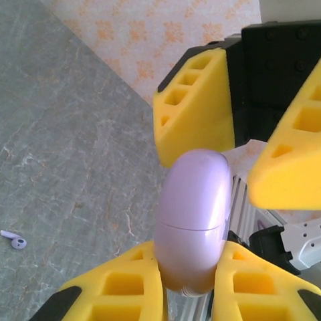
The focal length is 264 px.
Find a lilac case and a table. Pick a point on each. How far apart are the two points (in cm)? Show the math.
Lilac case: pixel (195, 208), depth ≈ 7.1 cm
Table: pixel (55, 133), depth ≈ 44.1 cm
Offset in the image plane ≈ 22.9 cm
Depth offset = 44.1 − 7.1 = 37.0 cm
Straight-line distance = √(offset in the image plane² + depth offset²) = √(22.9² + 37.0²) = 43.5 cm
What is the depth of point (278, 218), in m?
0.78
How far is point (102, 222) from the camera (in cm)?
40.7
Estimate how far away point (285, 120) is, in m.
0.09
